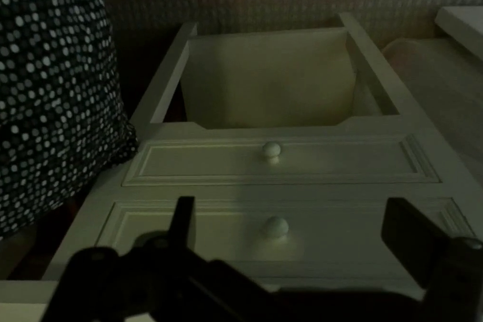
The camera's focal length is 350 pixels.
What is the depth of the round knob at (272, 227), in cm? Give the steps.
Real span ≈ 2.0 cm
Edges: (263, 227), (288, 227)
Span in the image = 288 − 263 = 25 px
Distance from the camera = focal length × real span / span in the image = 350 × 2.0 / 25 = 28.0 cm
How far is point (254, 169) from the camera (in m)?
0.35
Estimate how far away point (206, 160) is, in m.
0.37
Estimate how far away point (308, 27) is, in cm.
74.8
